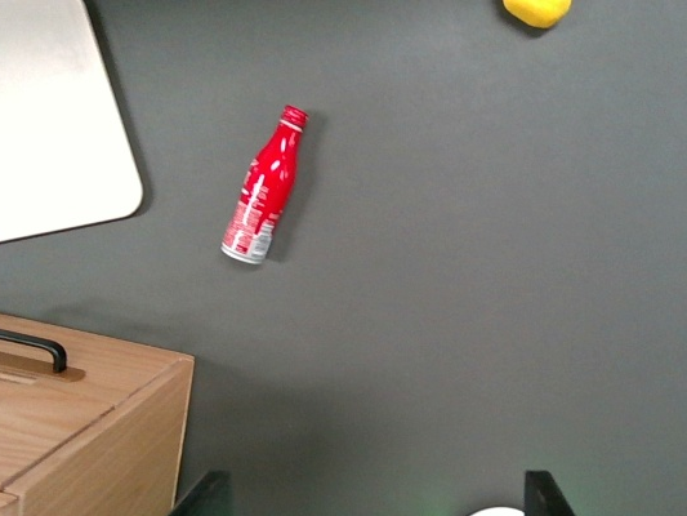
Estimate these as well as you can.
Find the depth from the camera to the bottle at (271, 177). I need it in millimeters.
582 millimeters.
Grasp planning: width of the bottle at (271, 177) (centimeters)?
5.2 centimeters.
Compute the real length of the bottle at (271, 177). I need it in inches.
7.6 inches.
